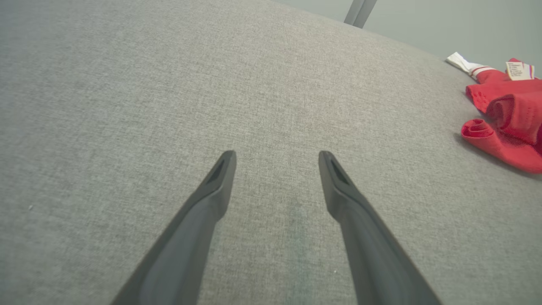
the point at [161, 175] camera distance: 124 mm
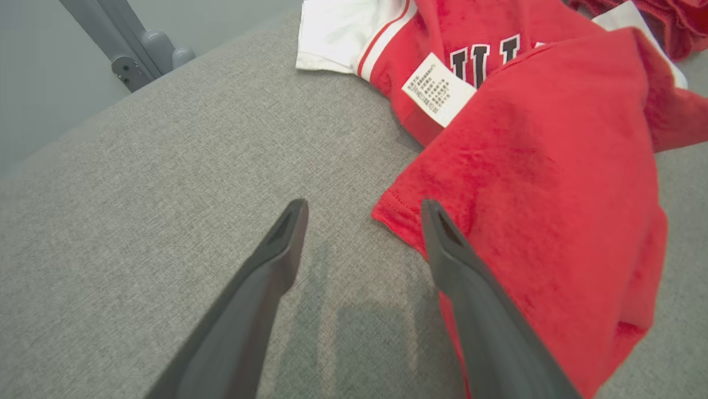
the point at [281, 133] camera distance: 190 mm
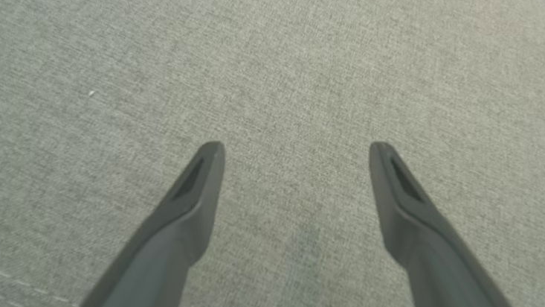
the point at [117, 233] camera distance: 126 mm
